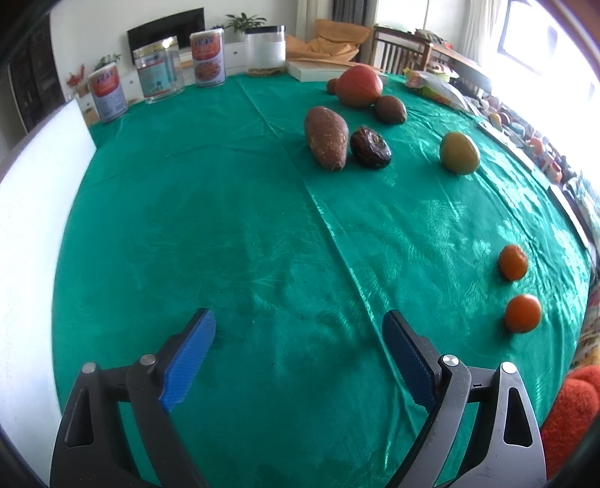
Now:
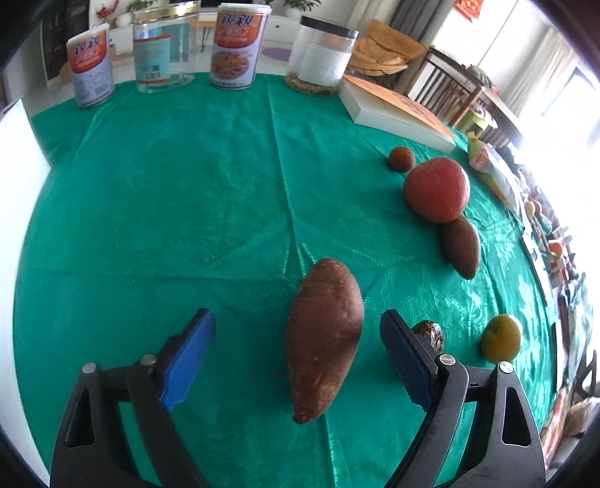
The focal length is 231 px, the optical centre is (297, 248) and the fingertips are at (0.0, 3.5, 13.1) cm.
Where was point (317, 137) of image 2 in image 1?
[275, 90]
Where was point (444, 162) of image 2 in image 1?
[351, 69]
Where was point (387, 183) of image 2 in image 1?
[327, 99]
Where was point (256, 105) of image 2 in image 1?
[232, 88]
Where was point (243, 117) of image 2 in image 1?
[224, 93]
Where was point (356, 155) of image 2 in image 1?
[303, 92]
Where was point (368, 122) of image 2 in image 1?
[311, 78]
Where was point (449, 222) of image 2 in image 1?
[374, 100]
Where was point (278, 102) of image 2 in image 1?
[245, 83]
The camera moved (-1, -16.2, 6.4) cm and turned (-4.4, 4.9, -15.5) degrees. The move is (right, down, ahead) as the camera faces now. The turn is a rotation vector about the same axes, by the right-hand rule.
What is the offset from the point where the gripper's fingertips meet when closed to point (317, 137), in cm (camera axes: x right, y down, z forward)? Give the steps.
In image 1: (275, 90)
Lens distortion: too large to triangulate
Depth by eye ≈ 22.5 cm
Right of the camera ≈ 2.2 cm
Down from the camera ≈ -11.8 cm
From the fingertips = (right, down, depth) - fingertips = (2.2, -11.8, 22.5) - (0.0, 3.5, 13.1) = (2.2, -15.3, 9.4) cm
Between the fingers? no
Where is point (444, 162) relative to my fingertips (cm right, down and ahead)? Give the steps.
In image 1: (351, 69)
Lens distortion: too large to triangulate
Depth by eye ≈ 16.7 cm
Right of the camera ≈ 13.2 cm
Down from the camera ≈ -7.7 cm
From the fingertips = (right, down, depth) - fingertips = (13.2, -7.7, 16.7) - (0.0, 3.5, 13.1) = (13.2, -11.2, 3.6) cm
Between the fingers? no
